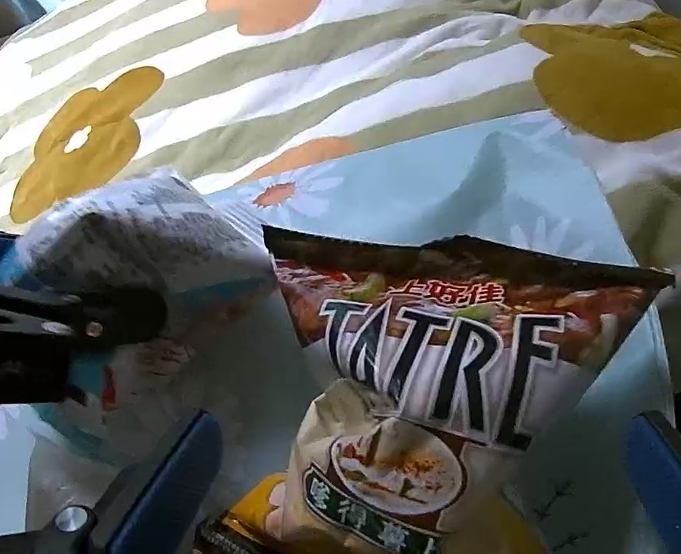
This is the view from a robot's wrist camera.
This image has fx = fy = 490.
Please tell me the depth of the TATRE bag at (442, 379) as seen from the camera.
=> 98 millimetres
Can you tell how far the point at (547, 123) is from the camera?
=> 203 millimetres
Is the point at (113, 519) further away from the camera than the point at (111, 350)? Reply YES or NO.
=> NO
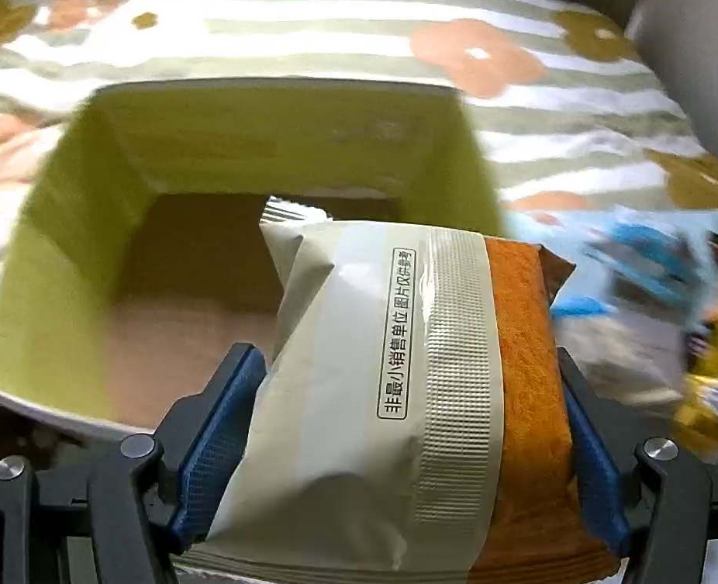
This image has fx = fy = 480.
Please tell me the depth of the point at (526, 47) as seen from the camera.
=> 920 millimetres
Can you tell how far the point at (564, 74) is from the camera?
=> 885 millimetres
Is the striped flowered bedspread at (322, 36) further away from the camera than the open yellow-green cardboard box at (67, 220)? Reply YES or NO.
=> YES
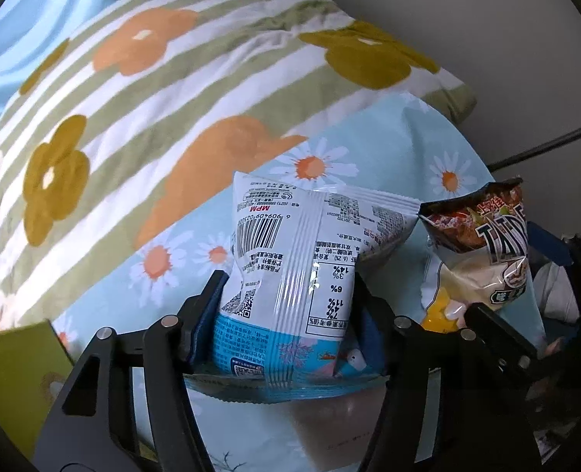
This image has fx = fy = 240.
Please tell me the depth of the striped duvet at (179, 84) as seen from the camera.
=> 351 millimetres
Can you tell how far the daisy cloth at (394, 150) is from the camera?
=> 171 millimetres
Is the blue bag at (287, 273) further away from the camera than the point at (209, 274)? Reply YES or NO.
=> NO
